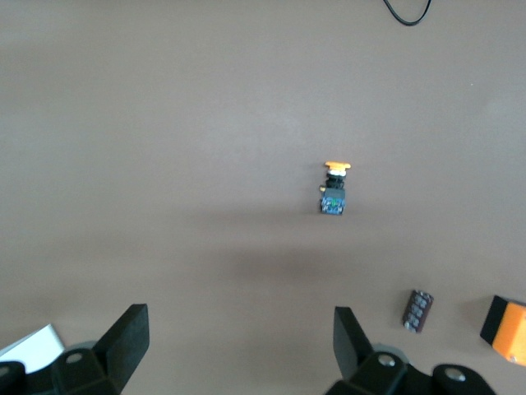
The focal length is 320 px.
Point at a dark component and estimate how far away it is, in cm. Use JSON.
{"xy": [419, 310], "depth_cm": 50.1}
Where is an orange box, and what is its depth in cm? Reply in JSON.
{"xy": [509, 330], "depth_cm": 47.6}
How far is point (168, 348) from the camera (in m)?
0.55
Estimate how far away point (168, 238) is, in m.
0.53
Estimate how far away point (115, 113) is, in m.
0.52
